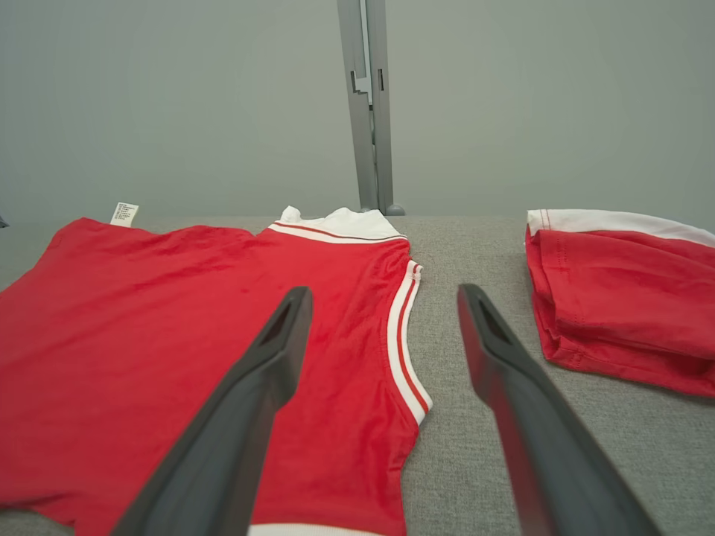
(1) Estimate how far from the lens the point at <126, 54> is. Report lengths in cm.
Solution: 64.0 cm
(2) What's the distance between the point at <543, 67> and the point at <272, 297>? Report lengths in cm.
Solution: 54.7 cm
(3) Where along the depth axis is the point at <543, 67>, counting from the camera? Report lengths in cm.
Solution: 55.0 cm
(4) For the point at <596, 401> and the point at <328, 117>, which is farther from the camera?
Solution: The point at <328, 117>
